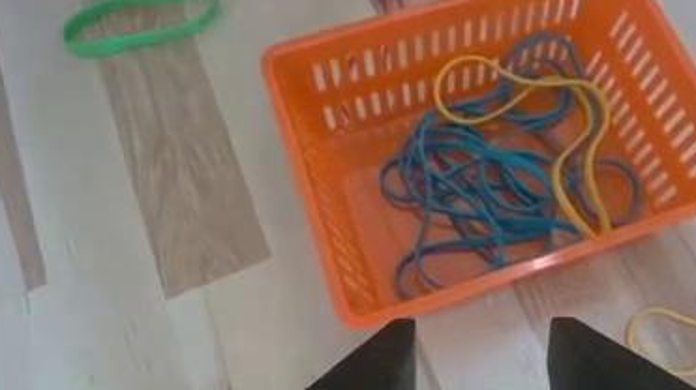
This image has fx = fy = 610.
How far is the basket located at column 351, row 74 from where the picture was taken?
Approximately 9.8 in.

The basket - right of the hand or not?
no

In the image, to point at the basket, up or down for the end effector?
Up, in the image.

